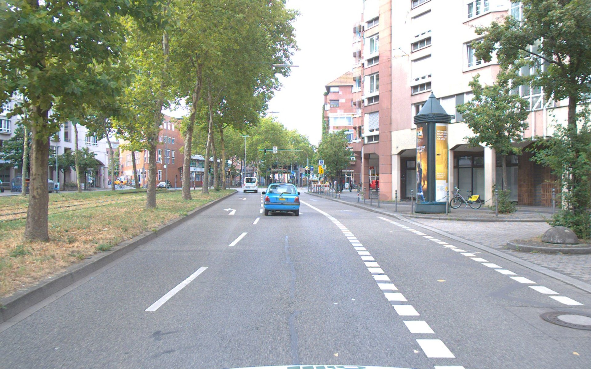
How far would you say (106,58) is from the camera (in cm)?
1102

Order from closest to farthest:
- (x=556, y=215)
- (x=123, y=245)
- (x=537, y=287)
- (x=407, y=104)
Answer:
(x=537, y=287) < (x=123, y=245) < (x=556, y=215) < (x=407, y=104)

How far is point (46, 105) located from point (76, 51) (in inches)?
53.4

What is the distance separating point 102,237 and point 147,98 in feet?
32.3

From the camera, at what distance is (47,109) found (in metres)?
9.17

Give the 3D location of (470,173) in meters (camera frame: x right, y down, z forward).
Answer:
(10.94, -0.48, 31.93)

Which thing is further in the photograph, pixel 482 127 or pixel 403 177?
pixel 403 177

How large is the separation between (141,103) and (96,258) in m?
13.4

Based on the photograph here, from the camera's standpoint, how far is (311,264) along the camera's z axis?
928 centimetres

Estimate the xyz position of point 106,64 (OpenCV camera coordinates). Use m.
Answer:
(-4.11, -2.37, 10.53)

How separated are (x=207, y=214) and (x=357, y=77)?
144 feet

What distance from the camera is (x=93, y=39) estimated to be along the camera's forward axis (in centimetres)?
894

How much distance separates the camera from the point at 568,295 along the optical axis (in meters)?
6.89

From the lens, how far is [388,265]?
30.6ft

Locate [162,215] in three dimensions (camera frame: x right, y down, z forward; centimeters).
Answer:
(-495, 115, 1787)

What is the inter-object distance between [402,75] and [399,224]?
703 inches

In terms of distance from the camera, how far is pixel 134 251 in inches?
414

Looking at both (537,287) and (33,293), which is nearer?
(33,293)

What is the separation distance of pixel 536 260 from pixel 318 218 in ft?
35.4

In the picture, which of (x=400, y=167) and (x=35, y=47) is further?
(x=400, y=167)

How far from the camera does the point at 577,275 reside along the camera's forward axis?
834 centimetres

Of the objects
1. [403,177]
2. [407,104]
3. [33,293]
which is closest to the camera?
[33,293]

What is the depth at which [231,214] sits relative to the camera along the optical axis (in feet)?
72.3
